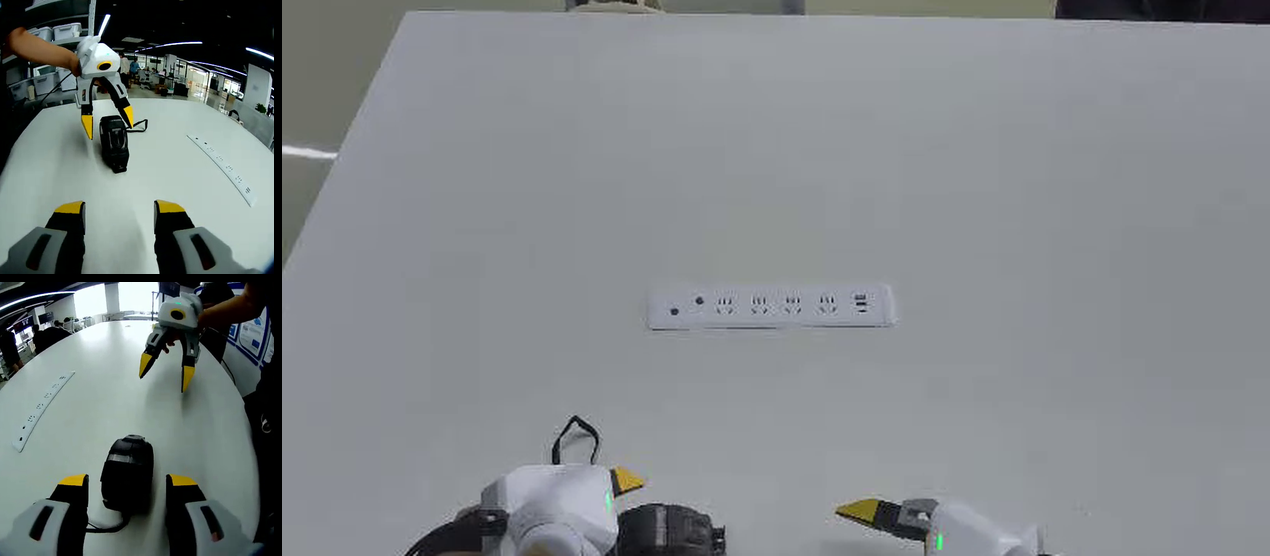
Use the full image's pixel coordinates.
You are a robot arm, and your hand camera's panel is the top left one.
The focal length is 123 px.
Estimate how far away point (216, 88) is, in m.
4.139
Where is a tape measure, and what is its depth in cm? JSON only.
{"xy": [114, 142], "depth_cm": 21.4}
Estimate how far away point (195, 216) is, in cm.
14.5
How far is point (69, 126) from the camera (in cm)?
38.5
